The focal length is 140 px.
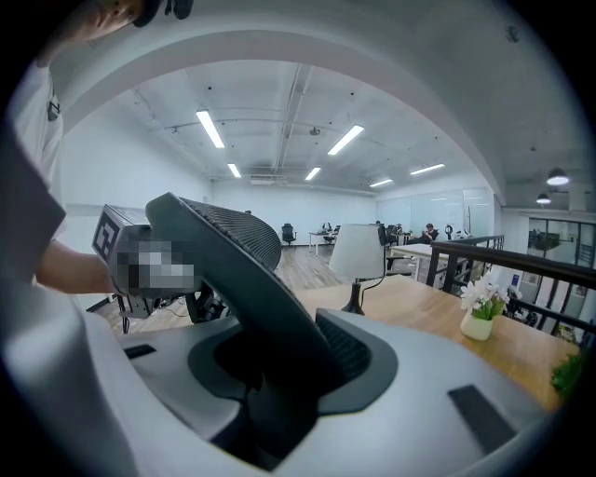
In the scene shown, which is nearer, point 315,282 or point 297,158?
point 315,282

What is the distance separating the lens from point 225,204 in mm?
5307

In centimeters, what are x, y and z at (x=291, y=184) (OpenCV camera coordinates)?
(-22.2, -207.9, 531.7)

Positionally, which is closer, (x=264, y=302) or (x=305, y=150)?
(x=264, y=302)

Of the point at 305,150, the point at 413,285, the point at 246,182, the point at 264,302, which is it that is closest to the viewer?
the point at 264,302

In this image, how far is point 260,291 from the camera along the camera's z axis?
0.231ft

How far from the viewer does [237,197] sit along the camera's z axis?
5328 millimetres

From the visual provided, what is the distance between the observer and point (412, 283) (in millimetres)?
718

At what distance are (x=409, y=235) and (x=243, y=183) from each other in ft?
21.191

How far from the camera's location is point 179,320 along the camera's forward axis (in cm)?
120.6

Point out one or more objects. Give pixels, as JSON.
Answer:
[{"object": "backrest", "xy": [232, 271]}]

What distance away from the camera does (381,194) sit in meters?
5.587

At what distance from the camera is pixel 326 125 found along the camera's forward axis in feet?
9.059

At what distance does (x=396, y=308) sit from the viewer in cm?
49.4

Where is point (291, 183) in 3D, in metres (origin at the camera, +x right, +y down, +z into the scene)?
(-0.258, -2.153, 5.305)

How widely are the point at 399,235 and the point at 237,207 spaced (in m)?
6.206

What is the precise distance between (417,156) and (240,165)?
6.205m

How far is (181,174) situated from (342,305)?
4.599 m
